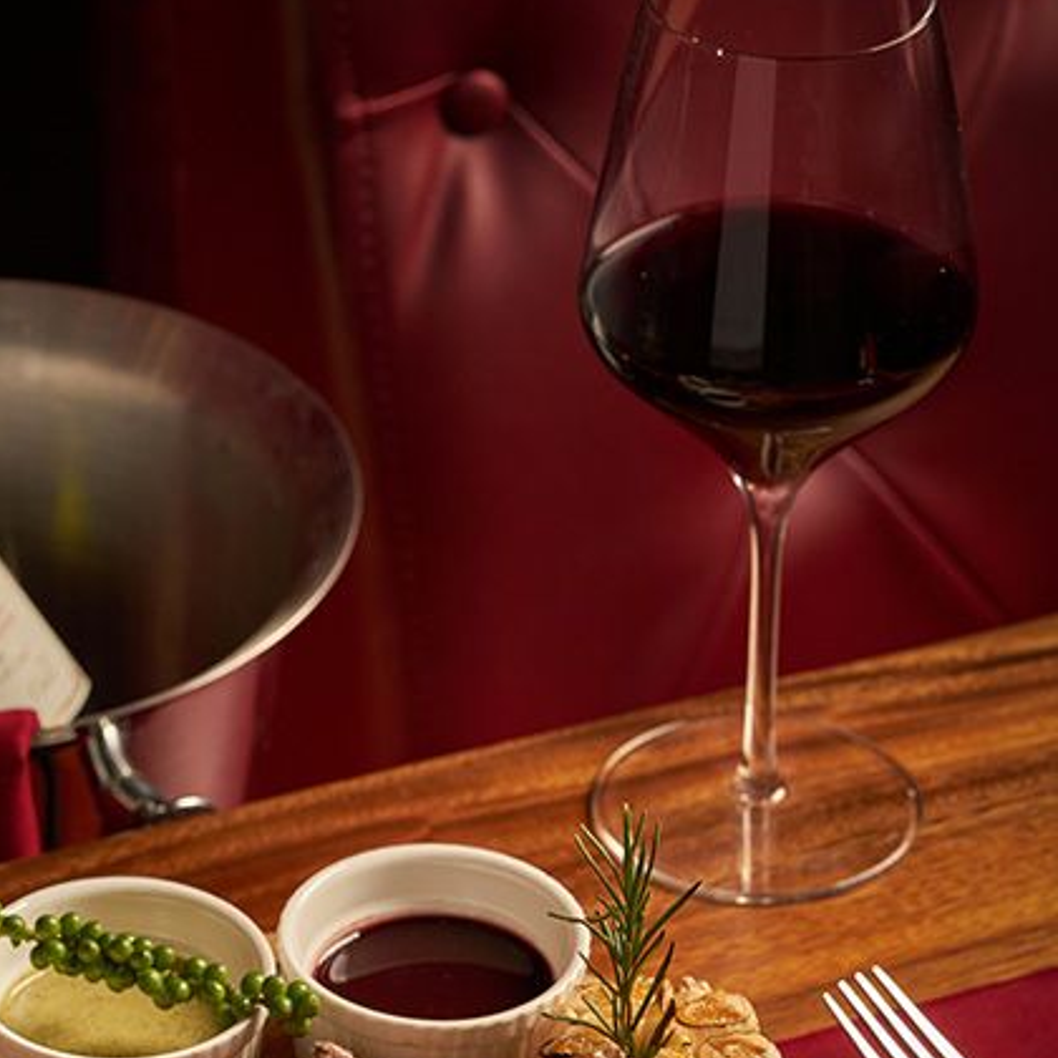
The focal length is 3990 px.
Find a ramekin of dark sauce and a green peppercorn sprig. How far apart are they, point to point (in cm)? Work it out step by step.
Ramekin of dark sauce: pixel (434, 958), depth: about 99.0 cm
Green peppercorn sprig: pixel (124, 961), depth: about 96.3 cm
Offset in the image plane: about 7.6 cm
Depth offset = 99.0 - 96.3 = 2.7 cm
Total distance = sqrt(offset in the image plane^2 + depth offset^2) = sqrt(7.6^2 + 2.7^2) = 8.1 cm
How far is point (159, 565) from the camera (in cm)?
124.2
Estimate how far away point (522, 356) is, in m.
1.463
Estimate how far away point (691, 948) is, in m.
1.048
